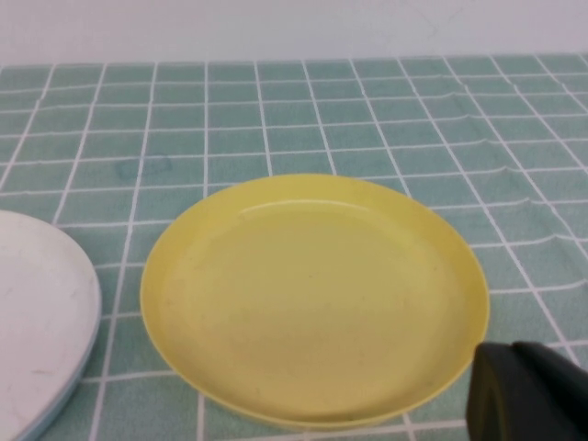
* **can see the yellow plate:** YES
